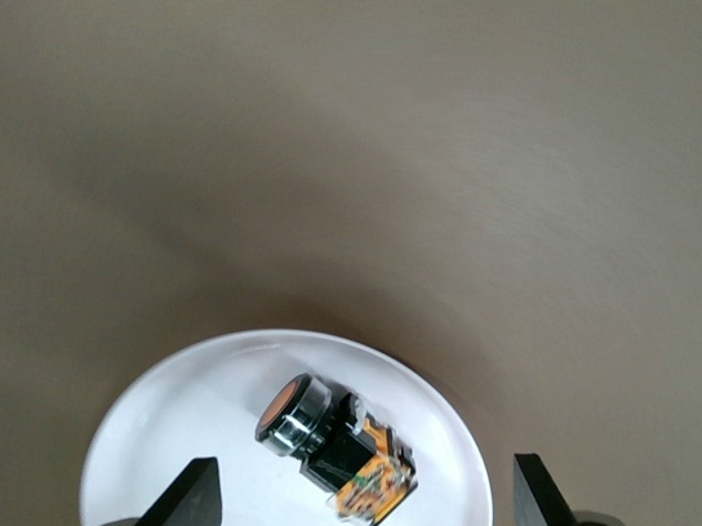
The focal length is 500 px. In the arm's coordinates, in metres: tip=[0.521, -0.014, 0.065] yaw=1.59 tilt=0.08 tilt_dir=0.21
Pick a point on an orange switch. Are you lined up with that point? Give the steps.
Orange switch: at (334, 450)
Spot straight below the gripper: (371, 388)
Error right in the image ≈ -0.014 m
Error up in the image ≈ -0.017 m
Image right, in the arm's axes = (cos(yaw), sin(yaw)) = (cos(1.59), sin(1.59)) = (-0.019, 1.000)
Image up, in the arm's axes = (-sin(yaw), cos(yaw)) = (-1.000, -0.019)
Move = error right × image right + error up × image up = -0.014 × (-0.019, 1.000) + (-0.017) × (-1.000, -0.019) = (0.017, -0.014) m
New position = tip + move = (0.521, -0.014) + (0.017, -0.014) = (0.538, -0.028) m
Length of the move = √(0.017² + (-0.014)²) = 0.022 m
Lined up (within 0.02 m)? 0.022 ≥ 0.02, so no
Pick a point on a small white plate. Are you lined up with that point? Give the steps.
Small white plate: at (165, 450)
Spot straight below the gripper: (371, 388)
Error right in the image ≈ -0.097 m
Error up in the image ≈ -0.030 m
Image right, in the arm's axes = (cos(yaw), sin(yaw)) = (cos(1.59), sin(1.59)) = (-0.019, 1.000)
Image up, in the arm's axes = (-sin(yaw), cos(yaw)) = (-1.000, -0.019)
Move = error right × image right + error up × image up = -0.097 × (-0.019, 1.000) + (-0.030) × (-1.000, -0.019) = (0.032, -0.096) m
New position = tip + move = (0.521, -0.014) + (0.032, -0.096) = (0.553, -0.110) m
Length of the move = √(0.032² + (-0.096)²) = 0.101 m
Lined up (within 0.02 m)? 0.101 ≥ 0.02, so no
